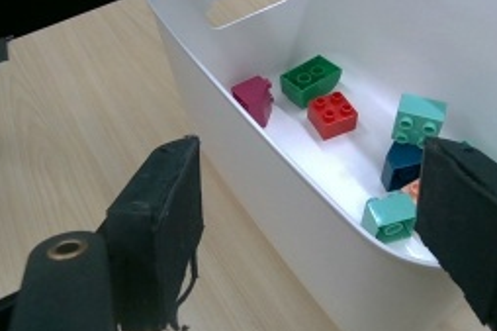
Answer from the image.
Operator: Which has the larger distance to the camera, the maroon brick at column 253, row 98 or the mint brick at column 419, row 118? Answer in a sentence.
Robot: Of the maroon brick at column 253, row 98 and the mint brick at column 419, row 118, the camera is farther from the maroon brick.
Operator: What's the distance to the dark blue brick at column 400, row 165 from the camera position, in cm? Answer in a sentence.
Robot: From where the picture was taken, the dark blue brick at column 400, row 165 is about 30.6 cm away.
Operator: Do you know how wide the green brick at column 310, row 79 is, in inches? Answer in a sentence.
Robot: The physical width of the green brick at column 310, row 79 comes out to 1.4 in.
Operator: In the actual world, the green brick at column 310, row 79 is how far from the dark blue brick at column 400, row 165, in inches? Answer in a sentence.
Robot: A straight line from the green brick at column 310, row 79 to the dark blue brick at column 400, row 165 would be 4.6 in long.
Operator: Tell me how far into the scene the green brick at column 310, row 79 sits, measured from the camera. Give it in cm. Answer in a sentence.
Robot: Along the camera's viewing axis, the green brick at column 310, row 79 is 37.9 cm out.
